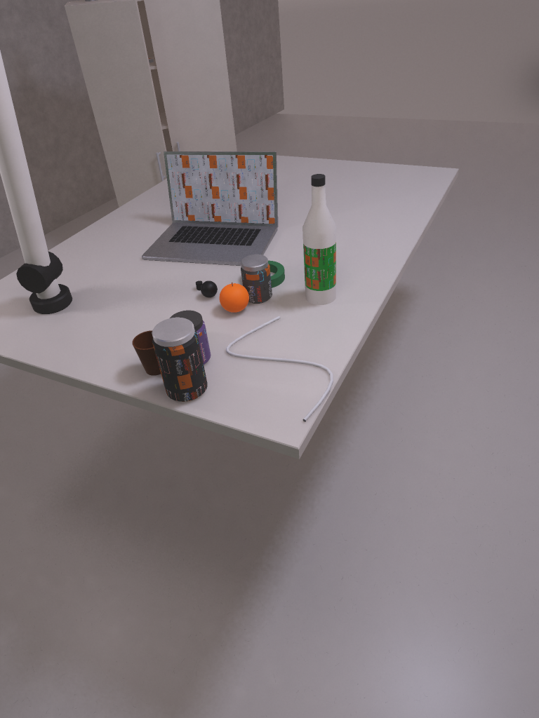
Query: Could you estimate how far the point at <264, 170> is from the camera? Reply in plain English.
Result: Looks like 153 cm.
Query: The point at <113, 546>: more than 270 cm from the lens or not? (Y/N)
Result: N
Query: Depth check: which is nearer the camera, the bottle at pixel <319, 247> or the laptop at pixel <218, 207>? Reply in plain English.
Result: The bottle is closer to the camera.
Query: How far away does the jar at pixel <180, 359> sit from the point where this was shot? Reply in plain English.
Result: It's about 96 cm away.
Query: Camera-to-point at <400, 146> range? Reply in plain English.
Result: I'd say 435 cm.
Query: For this photo, is the point at <275, 215> or the ball at pixel <208, 289> closer to the camera? Reply in plain English.
Result: The ball at pixel <208, 289> sits closer.
Query: depth check: the point at <211, 356> vs the point at <274, 188>, which is farther
Reply in plain English.
Result: It would be the point at <274, 188>.
